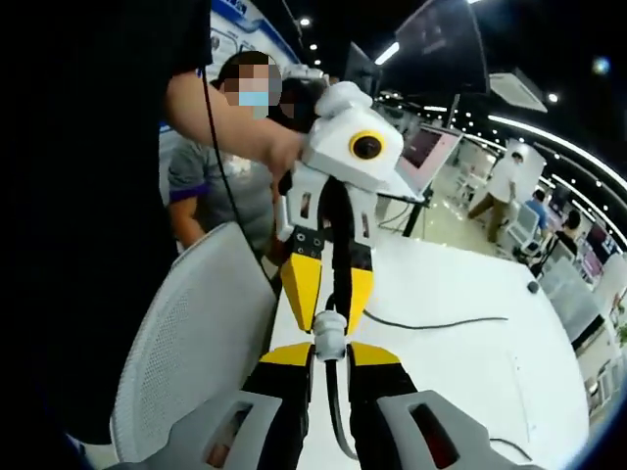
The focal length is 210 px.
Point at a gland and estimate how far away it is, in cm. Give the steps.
Location: (330, 336)
Edge pixels: (314, 335), (345, 335)
Apparent size = 345 - 314 = 31 px
True size ≈ 1.8 cm
Distance = focal length * true size / apparent size = 210 * 1.8 / 31 = 12.2 cm
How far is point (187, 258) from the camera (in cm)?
22.5
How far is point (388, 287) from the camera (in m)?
0.462
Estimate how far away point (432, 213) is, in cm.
294.0
